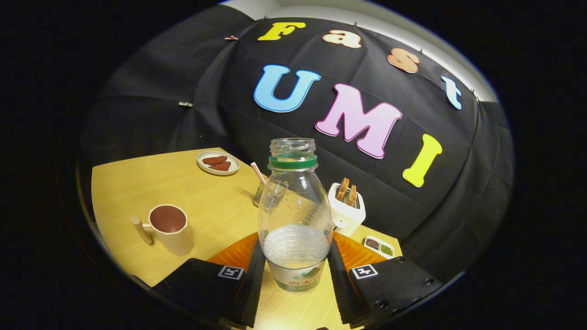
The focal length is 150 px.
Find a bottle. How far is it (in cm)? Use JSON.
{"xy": [296, 225], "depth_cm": 9.4}
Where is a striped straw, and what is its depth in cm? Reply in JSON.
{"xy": [253, 165], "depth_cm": 41.8}
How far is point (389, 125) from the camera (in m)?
0.585
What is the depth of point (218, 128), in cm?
83.4
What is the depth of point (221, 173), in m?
0.571
